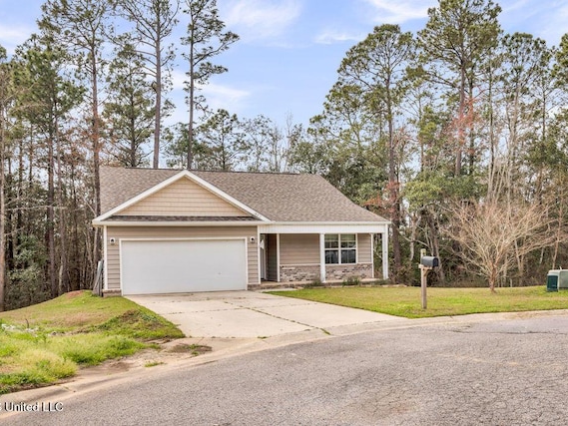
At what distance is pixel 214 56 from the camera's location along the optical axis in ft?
101

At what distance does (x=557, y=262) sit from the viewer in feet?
96.1

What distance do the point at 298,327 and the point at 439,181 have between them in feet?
62.1

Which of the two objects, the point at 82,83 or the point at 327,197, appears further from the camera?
the point at 82,83

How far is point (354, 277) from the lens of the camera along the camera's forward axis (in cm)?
2064

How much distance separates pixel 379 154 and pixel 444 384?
2651 cm

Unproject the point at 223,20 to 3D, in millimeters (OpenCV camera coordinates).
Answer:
(-3501, -11094, 30085)

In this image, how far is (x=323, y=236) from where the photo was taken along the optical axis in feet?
66.1

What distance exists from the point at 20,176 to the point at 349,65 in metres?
20.2

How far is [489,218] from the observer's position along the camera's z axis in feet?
51.5

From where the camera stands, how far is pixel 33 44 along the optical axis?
29.1 meters

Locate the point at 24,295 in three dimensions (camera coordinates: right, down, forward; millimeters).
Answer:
(-13881, 4433, 28150)

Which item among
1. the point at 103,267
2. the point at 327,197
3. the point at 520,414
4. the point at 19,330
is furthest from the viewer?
the point at 327,197

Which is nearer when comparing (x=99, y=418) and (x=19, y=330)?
(x=99, y=418)

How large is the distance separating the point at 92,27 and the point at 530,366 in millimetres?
29424

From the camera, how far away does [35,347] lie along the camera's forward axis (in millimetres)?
7326

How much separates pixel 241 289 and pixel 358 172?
17.9 meters

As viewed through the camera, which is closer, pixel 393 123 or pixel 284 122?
pixel 393 123

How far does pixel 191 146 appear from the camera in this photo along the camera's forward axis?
32674mm

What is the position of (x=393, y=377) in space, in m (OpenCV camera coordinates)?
(1.22, 1.83, 5.76)

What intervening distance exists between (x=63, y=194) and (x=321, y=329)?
90.2ft

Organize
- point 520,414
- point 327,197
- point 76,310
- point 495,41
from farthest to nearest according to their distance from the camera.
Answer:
point 495,41
point 327,197
point 76,310
point 520,414

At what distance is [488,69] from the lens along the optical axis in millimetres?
29199
